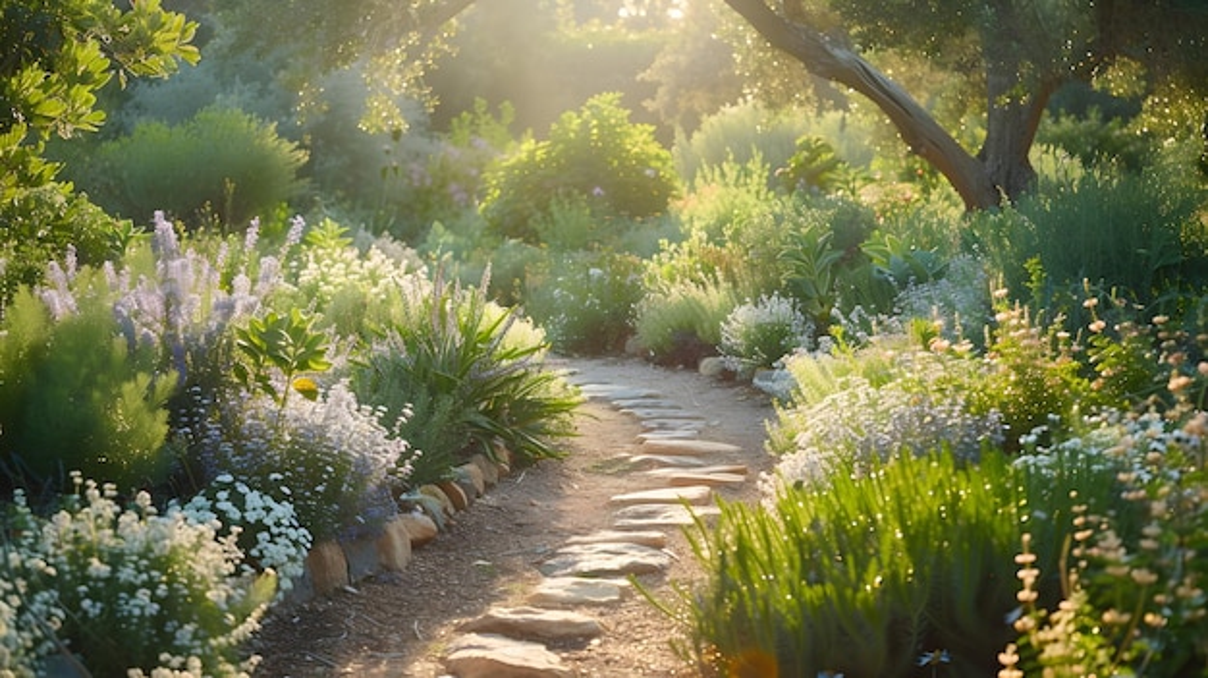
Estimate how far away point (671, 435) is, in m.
7.766
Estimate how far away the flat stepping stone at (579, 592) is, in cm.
478.1
